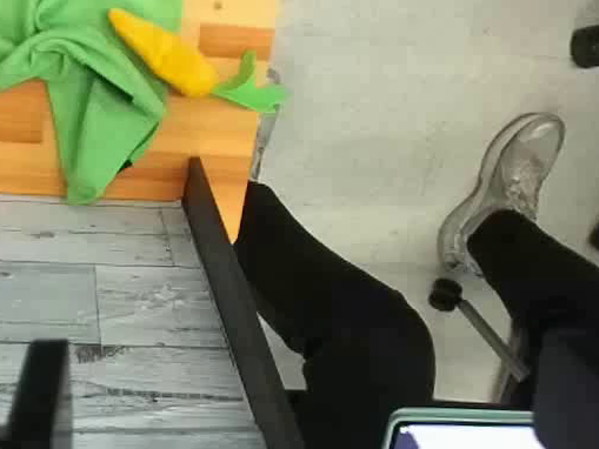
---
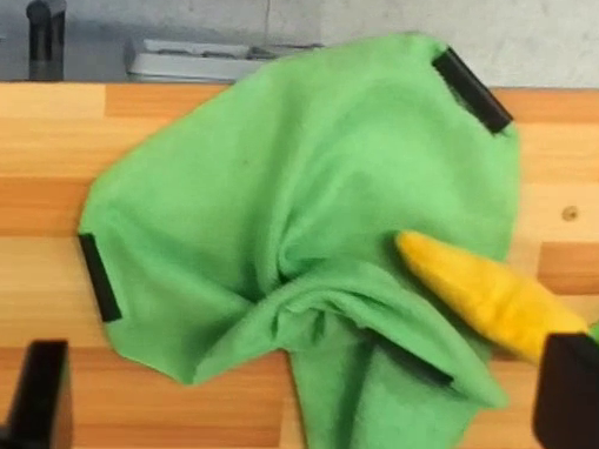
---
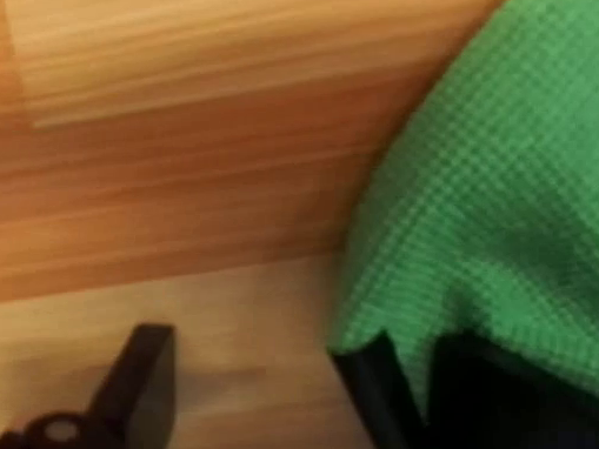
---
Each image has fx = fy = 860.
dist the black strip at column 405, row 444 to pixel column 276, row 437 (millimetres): 26
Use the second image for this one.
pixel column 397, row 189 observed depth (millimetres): 399
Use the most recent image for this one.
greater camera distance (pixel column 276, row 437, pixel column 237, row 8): pixel column 276, row 437
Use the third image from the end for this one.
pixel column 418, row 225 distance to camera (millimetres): 1495
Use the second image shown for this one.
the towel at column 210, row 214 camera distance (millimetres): 396
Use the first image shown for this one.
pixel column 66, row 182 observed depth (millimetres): 756
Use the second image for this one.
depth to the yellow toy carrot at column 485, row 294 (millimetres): 400
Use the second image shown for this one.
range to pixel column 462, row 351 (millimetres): 382
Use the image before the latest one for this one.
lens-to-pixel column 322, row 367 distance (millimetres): 403
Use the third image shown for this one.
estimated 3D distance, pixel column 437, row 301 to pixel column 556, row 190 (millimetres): 27
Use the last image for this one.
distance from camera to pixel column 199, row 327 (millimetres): 162
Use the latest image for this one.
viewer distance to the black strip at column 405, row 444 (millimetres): 160
